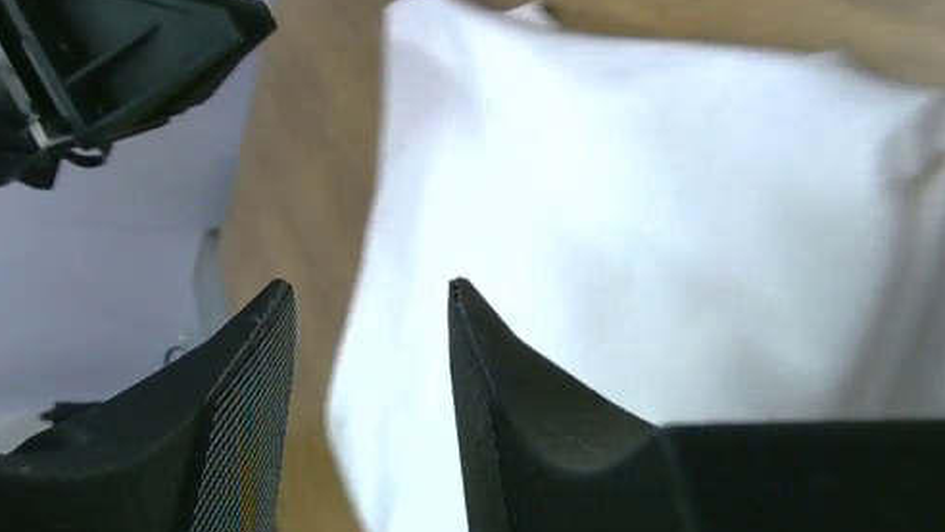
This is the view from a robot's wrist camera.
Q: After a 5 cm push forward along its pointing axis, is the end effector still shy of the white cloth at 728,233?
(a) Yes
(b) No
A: b
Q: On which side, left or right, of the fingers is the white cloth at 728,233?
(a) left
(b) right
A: b
